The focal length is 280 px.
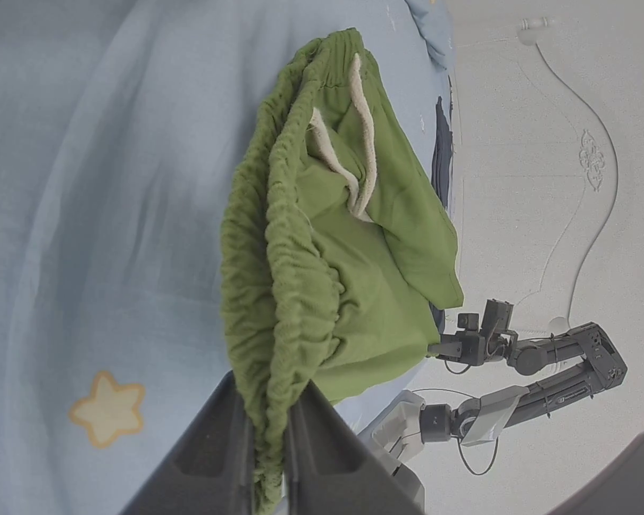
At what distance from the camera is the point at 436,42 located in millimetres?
665

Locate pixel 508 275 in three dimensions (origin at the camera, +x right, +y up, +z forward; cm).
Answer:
(65.4, -7.3, 90.4)

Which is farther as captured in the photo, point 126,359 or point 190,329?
point 190,329

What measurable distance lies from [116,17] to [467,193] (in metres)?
1.146

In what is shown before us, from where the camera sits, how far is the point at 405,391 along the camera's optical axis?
625 mm

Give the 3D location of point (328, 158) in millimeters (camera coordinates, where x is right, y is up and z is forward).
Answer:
(6, 65, 177)

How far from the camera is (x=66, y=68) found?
5.8 centimetres

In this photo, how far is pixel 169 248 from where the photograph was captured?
110mm

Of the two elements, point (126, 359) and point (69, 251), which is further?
point (126, 359)

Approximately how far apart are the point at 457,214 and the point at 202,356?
108.0 cm

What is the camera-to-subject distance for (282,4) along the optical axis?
0.501ft

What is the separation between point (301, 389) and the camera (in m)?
0.075

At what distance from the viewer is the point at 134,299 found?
0.321 feet

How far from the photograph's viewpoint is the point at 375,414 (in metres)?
0.436

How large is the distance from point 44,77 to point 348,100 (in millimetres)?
192

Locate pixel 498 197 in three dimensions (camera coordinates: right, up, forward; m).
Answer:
(0.660, 0.202, 0.944)

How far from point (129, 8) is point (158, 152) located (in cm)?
6.8

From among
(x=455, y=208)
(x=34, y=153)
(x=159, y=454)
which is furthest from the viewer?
(x=455, y=208)

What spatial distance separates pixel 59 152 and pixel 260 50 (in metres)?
0.135

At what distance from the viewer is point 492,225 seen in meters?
0.948

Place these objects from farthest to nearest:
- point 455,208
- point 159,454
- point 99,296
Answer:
point 455,208 → point 159,454 → point 99,296

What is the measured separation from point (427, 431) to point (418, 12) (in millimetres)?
996

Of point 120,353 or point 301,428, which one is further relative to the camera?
point 120,353
